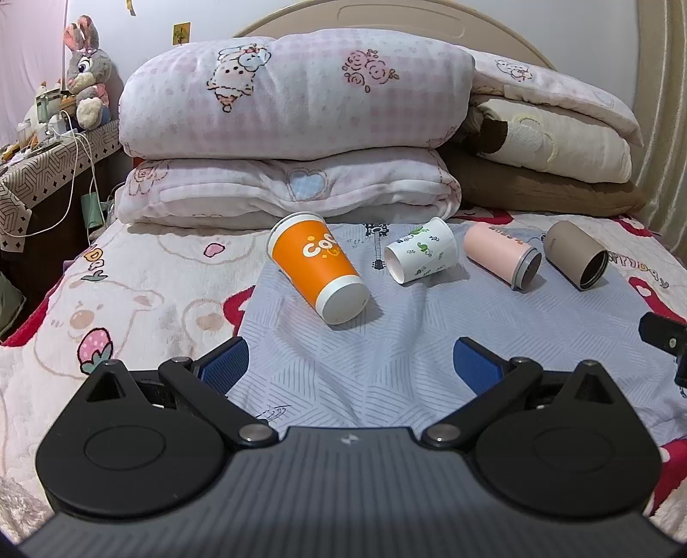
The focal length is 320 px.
**Question:** In a horizontally flipped copy of this image, which side of the stacked quilts would the pink cup at (500, 256) be on, right or left?
[A] left
[B] right
**Answer:** [A]

**Question:** A tight bounding box around the pink cup at (500, 256) must grow to also include the stacked quilts. Which side edge has to be pushed outward, the right or left one?
[A] left
[B] right
**Answer:** [A]

**Question:** Does hugging the right side of the frame give more or less clearance from the tan cup at (576, 256) than hugging the left side?
[A] less
[B] more
**Answer:** [A]

**Question:** To make the orange cup at (316, 264)'s bounding box enclose the white cup at (423, 256) as well, do you extend it on the left or right side?
[A] right
[B] left
**Answer:** [A]

**Question:** When swapping the tan cup at (576, 256) and the white cup at (423, 256), which object travels toward the right of the frame: the white cup at (423, 256) or the tan cup at (576, 256)?
[A] the white cup
[B] the tan cup
**Answer:** [A]

**Question:** If you scatter-plot the objects' pixel coordinates on matplotlib's default y-up axes without inverting them, which of the white cup at (423, 256) or the stacked quilts is plotted higher?
[A] the white cup
[B] the stacked quilts
**Answer:** [A]

